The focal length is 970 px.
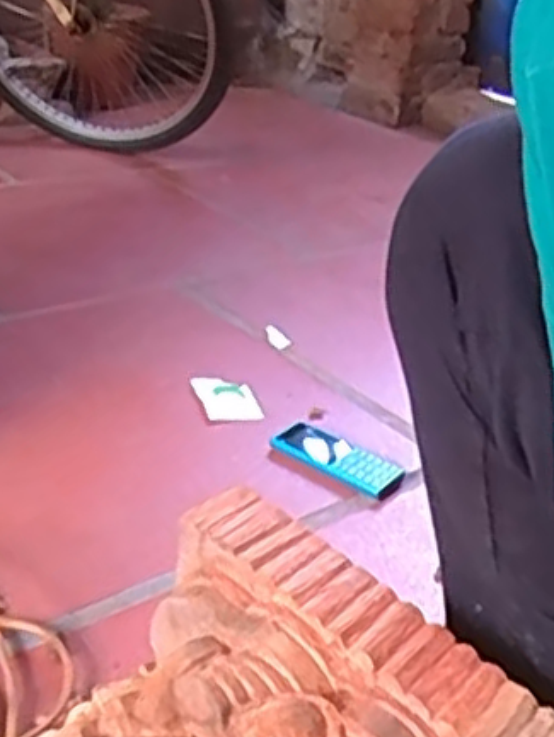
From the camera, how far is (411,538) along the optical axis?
0.87m

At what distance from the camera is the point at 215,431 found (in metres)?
1.01

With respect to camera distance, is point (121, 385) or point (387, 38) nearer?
point (121, 385)

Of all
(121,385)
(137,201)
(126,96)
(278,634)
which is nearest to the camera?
(278,634)

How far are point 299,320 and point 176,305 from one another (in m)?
0.17

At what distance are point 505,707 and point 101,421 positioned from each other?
0.66 meters

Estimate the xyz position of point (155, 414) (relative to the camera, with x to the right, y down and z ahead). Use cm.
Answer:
(-12.6, 4.6, 102.9)

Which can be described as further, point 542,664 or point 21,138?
point 21,138

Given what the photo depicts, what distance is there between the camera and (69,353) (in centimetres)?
112.7

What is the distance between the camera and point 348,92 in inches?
99.34

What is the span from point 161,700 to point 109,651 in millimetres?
309

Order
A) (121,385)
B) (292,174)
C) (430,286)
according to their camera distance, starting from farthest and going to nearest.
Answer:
(292,174), (121,385), (430,286)

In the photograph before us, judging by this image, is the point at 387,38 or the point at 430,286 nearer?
the point at 430,286

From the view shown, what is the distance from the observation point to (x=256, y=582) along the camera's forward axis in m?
0.47

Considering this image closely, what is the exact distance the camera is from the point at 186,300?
4.341 feet

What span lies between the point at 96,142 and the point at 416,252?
170.5cm

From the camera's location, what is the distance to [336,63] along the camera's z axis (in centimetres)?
272.7

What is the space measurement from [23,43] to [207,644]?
189.3 cm

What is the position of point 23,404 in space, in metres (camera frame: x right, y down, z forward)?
(-0.264, 0.035, 1.020)

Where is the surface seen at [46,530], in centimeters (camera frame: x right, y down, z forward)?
(-19.5, 13.4, 84.6)

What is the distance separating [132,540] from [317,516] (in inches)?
6.79

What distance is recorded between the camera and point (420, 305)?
406 mm

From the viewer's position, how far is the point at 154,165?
74.44 inches
